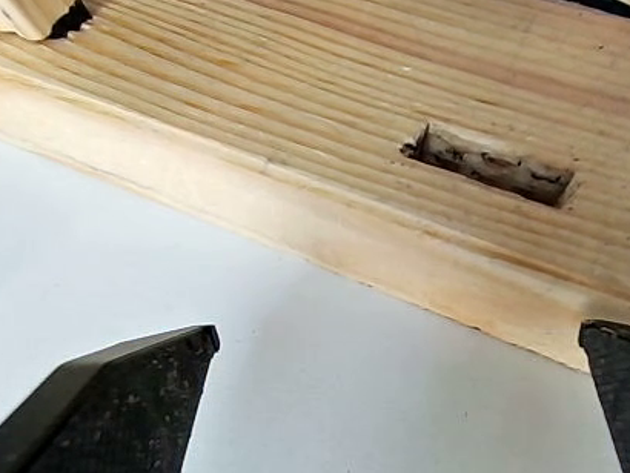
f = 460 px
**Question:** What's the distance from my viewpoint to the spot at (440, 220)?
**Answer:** The distance between the lens and the spot at (440, 220) is 10.4 centimeters.

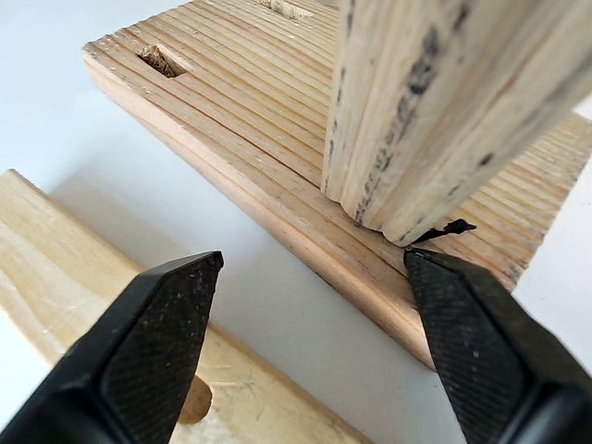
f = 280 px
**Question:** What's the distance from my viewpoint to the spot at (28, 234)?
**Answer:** The distance between the lens and the spot at (28, 234) is 10.6 centimeters.

